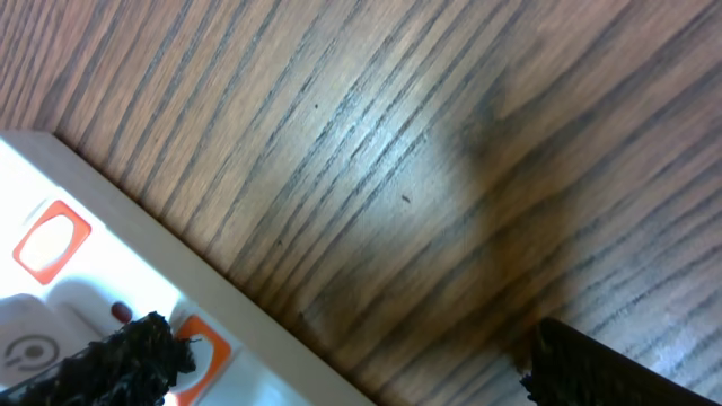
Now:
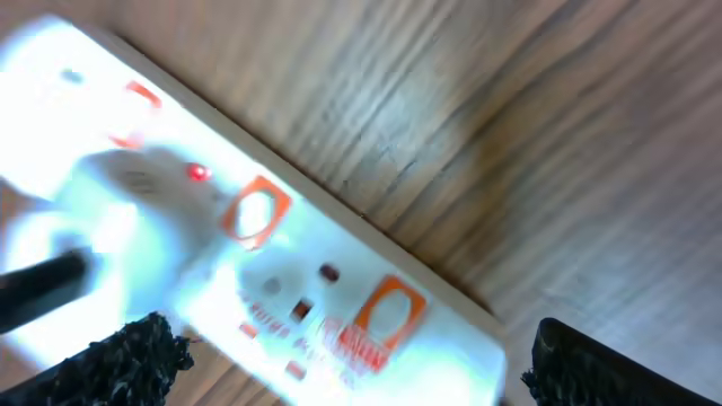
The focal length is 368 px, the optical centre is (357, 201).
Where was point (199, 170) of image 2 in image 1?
[123, 312]
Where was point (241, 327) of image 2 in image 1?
out of view
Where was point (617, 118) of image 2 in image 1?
[616, 267]
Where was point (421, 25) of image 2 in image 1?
[384, 147]
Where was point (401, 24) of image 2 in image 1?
[361, 144]
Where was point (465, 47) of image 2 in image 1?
[434, 175]
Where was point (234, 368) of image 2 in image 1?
out of view
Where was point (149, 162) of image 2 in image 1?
[56, 308]
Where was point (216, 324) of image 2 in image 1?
out of view
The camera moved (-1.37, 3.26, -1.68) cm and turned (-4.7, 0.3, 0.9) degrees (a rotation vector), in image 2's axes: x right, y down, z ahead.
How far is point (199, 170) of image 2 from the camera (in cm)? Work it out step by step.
Match in image 1: (123, 312)
Lens distortion: small
Without the rotation = (123, 312) rotated by (4.7, -0.3, -0.9) degrees = (127, 284)
Shift in y = 284 − 170 = 114 px
Pixels from centre = 284 − 201 = 83 px
Depth = (focal length × move down − pixels from centre × move ahead) / shift = (368 × 3.26 − 83 × (-1.68)) / 114 = (1199.68 − (-139.44)) / 114 = 1339.12 / 114 = 11.7 cm
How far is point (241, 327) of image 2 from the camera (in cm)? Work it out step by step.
Match in image 1: out of view, so can't triangulate
Depth by eye ≈ 12.7 cm
